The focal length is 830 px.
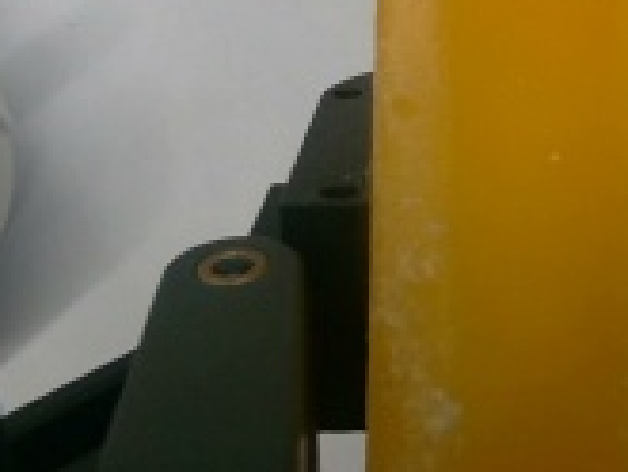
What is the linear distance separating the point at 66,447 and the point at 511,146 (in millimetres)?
47

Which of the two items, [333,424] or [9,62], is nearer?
[333,424]

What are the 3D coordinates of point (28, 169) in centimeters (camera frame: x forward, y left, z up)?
(23.8, 7.5, 1.9)

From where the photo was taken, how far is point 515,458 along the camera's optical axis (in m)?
0.070

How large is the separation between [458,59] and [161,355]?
0.117 feet

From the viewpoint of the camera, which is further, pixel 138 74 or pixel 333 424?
pixel 138 74

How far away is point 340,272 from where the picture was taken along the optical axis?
86 millimetres

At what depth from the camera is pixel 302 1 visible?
0.238 meters

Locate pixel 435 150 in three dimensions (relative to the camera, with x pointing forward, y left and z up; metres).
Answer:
(0.074, -0.011, 0.008)

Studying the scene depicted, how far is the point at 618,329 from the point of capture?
6.9cm

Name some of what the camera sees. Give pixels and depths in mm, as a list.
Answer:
- orange block (546, 142): 71 mm

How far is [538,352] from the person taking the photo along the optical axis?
2.77 inches

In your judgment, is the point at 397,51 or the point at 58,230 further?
the point at 58,230

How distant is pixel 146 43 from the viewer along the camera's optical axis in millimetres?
241

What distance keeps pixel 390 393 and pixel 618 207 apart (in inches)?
1.02

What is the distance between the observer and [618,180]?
7.0 cm

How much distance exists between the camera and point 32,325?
22.9cm
